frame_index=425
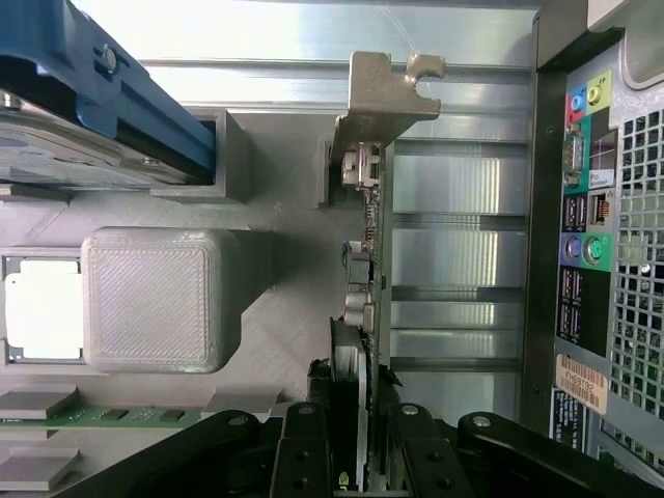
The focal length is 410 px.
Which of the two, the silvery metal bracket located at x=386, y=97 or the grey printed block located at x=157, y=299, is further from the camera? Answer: the silvery metal bracket
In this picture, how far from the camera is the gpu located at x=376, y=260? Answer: 14.0 centimetres
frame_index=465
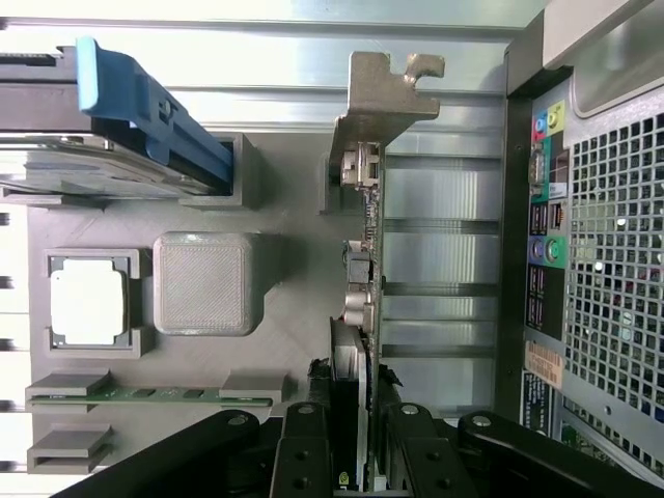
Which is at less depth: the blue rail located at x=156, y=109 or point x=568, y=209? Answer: the blue rail located at x=156, y=109
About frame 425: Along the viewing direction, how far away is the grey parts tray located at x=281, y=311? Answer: 21.9 centimetres
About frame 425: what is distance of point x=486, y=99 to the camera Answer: 22.0 centimetres
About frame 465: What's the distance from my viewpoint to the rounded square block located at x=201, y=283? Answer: 11.0 centimetres
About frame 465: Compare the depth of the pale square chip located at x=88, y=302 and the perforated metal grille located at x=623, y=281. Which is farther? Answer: the pale square chip
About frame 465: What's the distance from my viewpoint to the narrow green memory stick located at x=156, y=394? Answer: 23.9 centimetres
